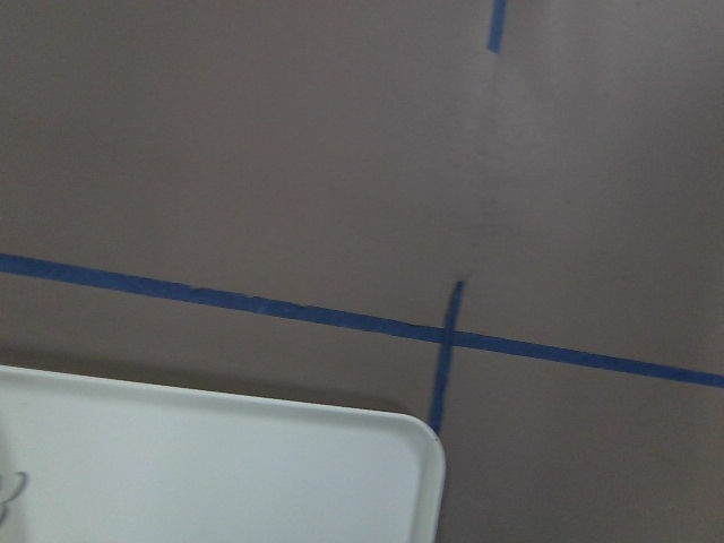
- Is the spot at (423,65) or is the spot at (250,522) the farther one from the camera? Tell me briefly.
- That's the spot at (423,65).
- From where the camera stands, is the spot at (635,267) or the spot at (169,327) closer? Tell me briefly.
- Pretty sure it's the spot at (169,327).
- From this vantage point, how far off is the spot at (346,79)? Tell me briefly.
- Its depth is about 34.0 centimetres.
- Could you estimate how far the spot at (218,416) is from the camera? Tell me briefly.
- 29.9 centimetres or so.
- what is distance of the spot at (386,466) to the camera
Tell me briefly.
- Maybe 32.0 centimetres.
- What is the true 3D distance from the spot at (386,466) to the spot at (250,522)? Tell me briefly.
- 8.4 centimetres or so.
